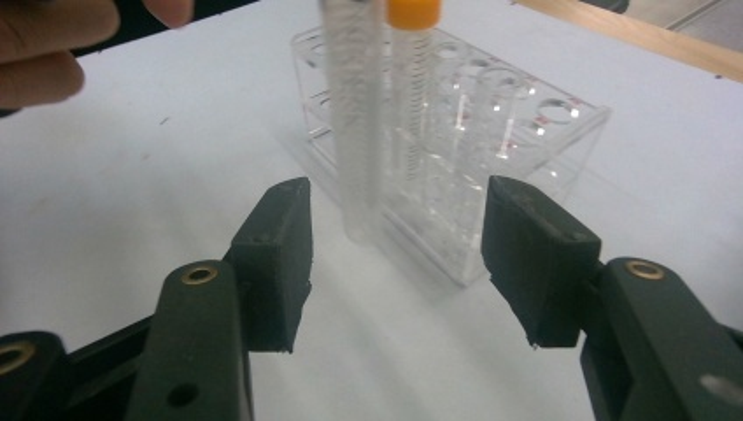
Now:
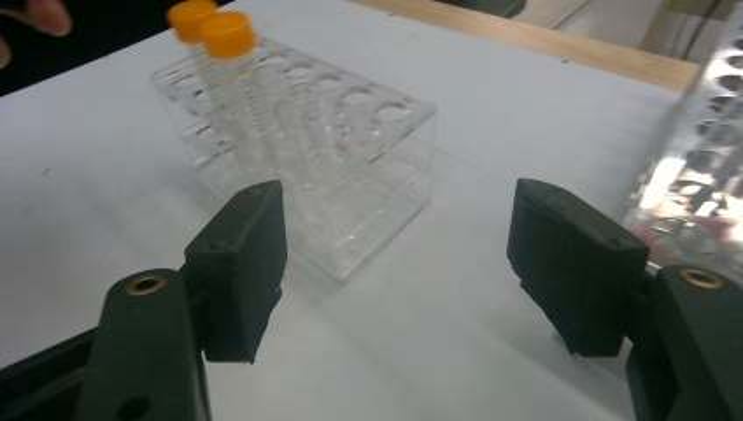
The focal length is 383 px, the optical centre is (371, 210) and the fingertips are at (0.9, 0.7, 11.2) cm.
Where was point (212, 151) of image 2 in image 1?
[332, 124]
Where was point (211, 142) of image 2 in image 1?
[331, 115]
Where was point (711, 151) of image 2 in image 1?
out of view
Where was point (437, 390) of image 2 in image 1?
out of view
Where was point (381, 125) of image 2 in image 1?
[546, 125]
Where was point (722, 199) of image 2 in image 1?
out of view
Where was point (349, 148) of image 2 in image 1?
[514, 144]
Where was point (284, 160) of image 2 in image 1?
[432, 145]
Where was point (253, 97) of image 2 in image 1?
[418, 75]
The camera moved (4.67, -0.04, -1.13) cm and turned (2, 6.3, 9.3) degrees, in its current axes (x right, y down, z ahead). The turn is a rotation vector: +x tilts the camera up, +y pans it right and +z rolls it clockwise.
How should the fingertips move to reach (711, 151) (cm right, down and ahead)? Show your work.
Same point in image 1: out of view, so can't triangulate
Depth ≈ 15.6 cm
Right of the camera ≈ 14.1 cm
Down from the camera ≈ -2.4 cm
Offset = (right, down, depth) - fingertips = (14.1, -2.4, 15.6) - (0.9, 0.7, 11.2) = (13.2, -3.1, 4.4) cm
Between the fingers? no
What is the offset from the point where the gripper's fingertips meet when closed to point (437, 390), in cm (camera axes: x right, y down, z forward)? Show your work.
Same point in image 1: out of view, so can't triangulate
Depth ≈ 17.1 cm
Right of the camera = (x - centre x) × depth / focal length = (437 - 371) × 17.1 / 383 = 2.9 cm
Down from the camera = (y - centre y) × depth / focal length = (390 - 210) × 17.1 / 383 = 8.0 cm
Offset = (right, down, depth) - fingertips = (2.9, 8.0, 17.1) - (0.9, 0.7, 11.2) = (2.0, 7.3, 5.9) cm
Between the fingers? no
